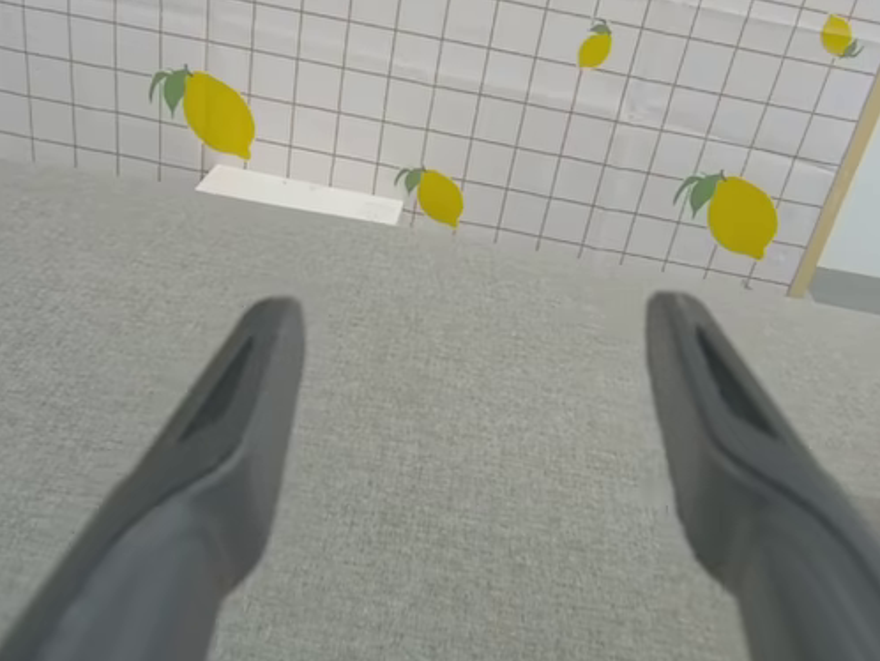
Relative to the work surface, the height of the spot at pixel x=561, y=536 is 0.000m.
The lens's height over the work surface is 0.201m.
